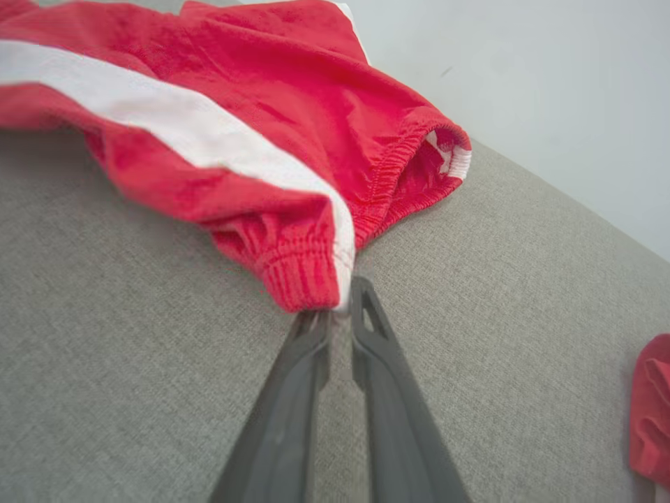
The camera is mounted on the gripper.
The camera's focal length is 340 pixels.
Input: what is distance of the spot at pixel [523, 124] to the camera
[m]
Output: 0.455 m
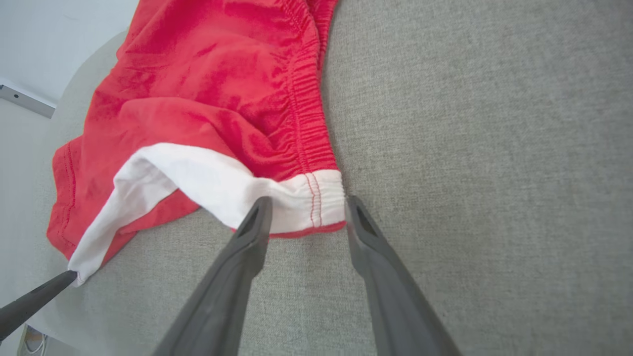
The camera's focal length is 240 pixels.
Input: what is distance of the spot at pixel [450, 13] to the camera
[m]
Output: 0.122 m
